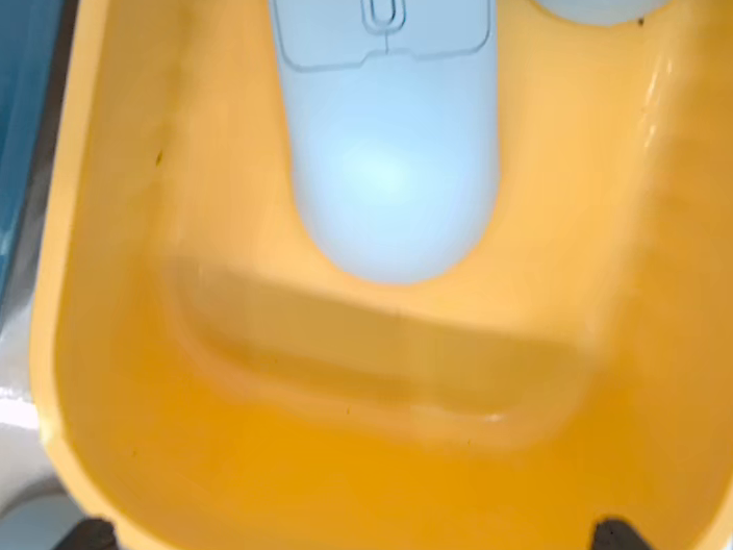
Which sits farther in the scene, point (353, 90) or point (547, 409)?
point (547, 409)

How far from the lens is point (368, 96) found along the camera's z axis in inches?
6.45

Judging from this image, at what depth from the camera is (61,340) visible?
0.149 metres

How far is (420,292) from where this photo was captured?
215 mm

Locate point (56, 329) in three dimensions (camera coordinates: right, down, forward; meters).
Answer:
(-0.064, 0.010, 0.146)

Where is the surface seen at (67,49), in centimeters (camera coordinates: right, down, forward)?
(-6.2, -4.4, 13.8)

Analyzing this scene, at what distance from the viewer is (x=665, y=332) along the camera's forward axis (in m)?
0.195

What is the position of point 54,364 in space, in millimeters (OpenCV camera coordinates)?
(-65, 16, 149)

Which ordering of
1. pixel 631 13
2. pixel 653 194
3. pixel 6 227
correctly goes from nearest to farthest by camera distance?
pixel 6 227 < pixel 631 13 < pixel 653 194

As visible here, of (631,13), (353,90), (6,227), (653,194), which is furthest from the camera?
(653,194)

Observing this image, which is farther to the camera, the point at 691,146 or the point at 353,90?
the point at 691,146

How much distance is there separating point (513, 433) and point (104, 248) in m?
0.133

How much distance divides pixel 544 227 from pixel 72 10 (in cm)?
14.1

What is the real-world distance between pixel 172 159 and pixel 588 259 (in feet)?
0.416

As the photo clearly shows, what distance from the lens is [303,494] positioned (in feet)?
0.624

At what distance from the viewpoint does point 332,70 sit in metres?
0.162

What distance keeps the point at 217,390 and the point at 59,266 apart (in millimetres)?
79

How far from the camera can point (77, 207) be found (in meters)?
0.143

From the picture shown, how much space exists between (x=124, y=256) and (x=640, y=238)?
0.147 meters

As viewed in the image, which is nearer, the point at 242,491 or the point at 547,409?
the point at 242,491

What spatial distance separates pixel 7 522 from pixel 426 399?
5.23 inches

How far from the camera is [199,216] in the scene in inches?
8.09

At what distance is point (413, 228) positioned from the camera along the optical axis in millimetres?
182
